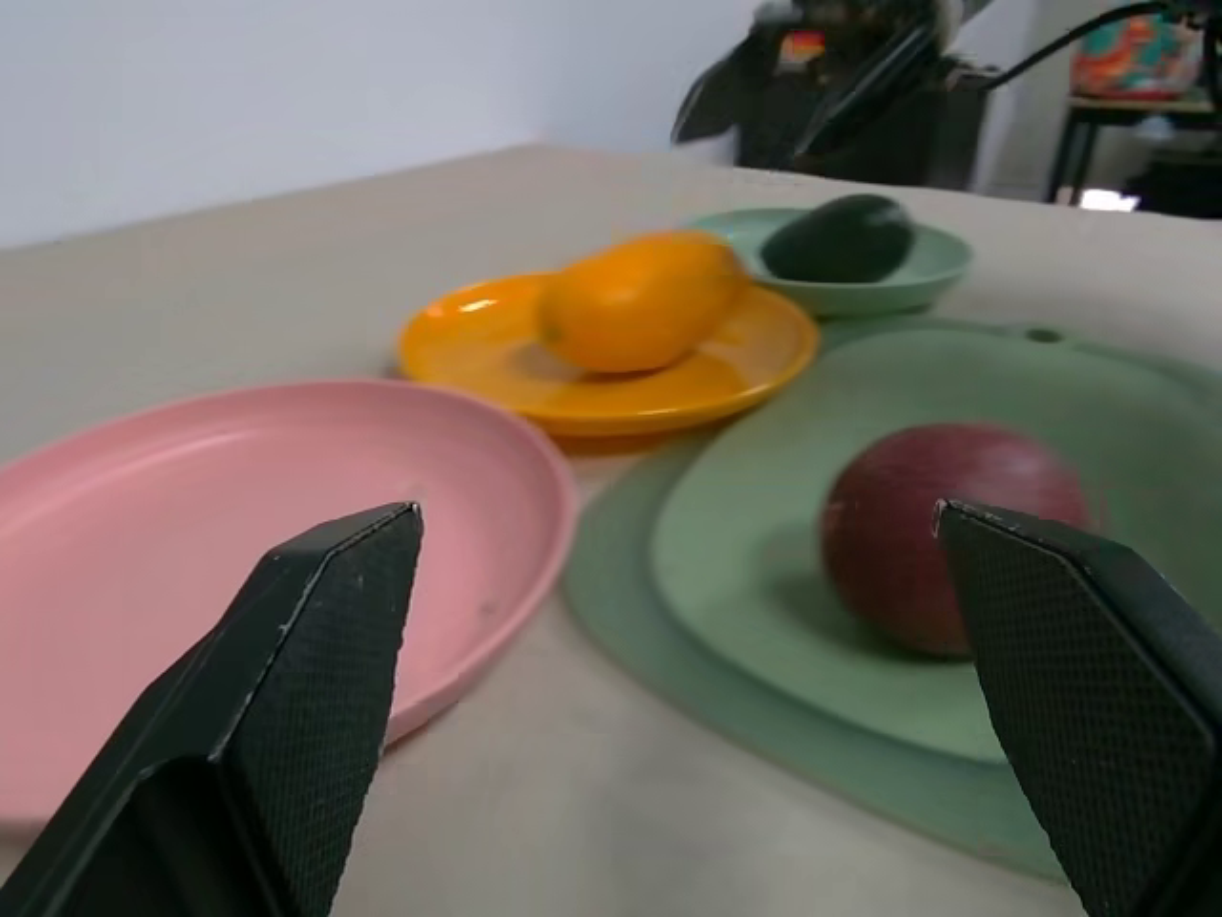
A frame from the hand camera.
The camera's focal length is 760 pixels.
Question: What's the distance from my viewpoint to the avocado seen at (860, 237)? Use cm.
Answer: Estimated at 43.5cm.

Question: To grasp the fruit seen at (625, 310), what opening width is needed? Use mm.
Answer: The fruit seen at (625, 310): about 59mm.

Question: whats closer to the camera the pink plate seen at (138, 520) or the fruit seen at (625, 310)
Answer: Looks like the pink plate.

